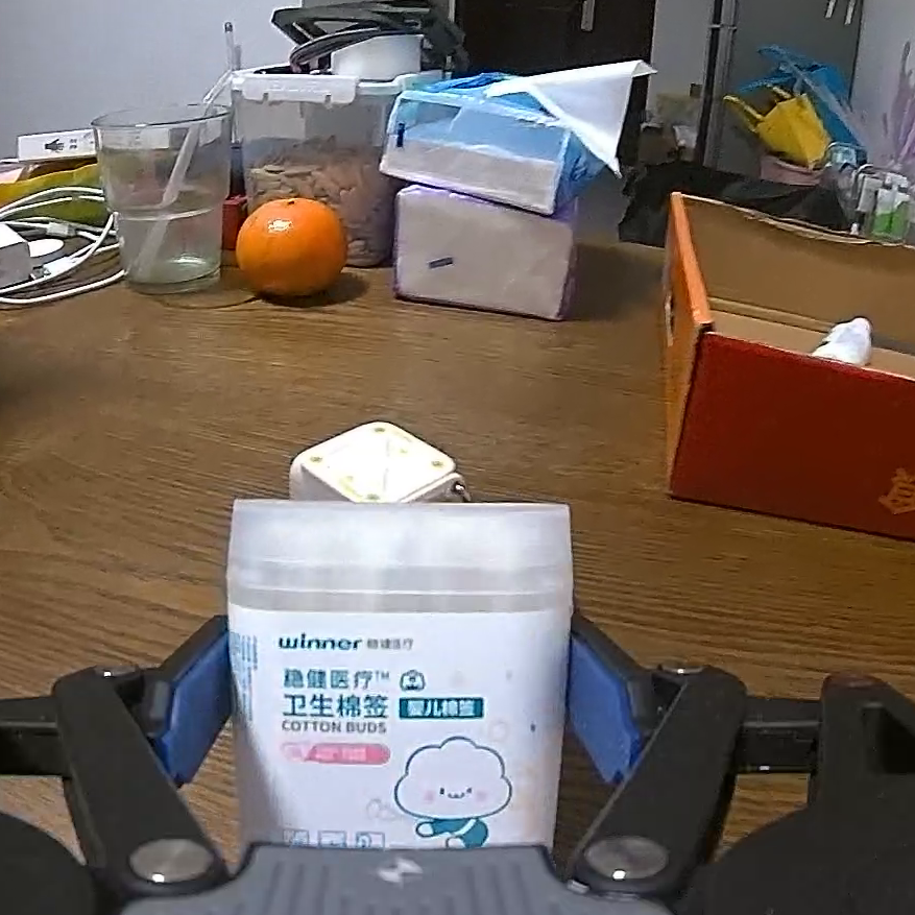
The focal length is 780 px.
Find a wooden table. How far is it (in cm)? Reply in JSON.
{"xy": [93, 434], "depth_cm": 31.9}
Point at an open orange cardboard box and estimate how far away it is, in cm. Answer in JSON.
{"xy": [876, 434], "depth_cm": 24.8}
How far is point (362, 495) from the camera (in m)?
0.233
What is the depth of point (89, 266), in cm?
49.5
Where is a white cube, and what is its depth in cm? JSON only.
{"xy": [372, 464], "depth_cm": 24.7}
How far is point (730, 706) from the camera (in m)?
0.089
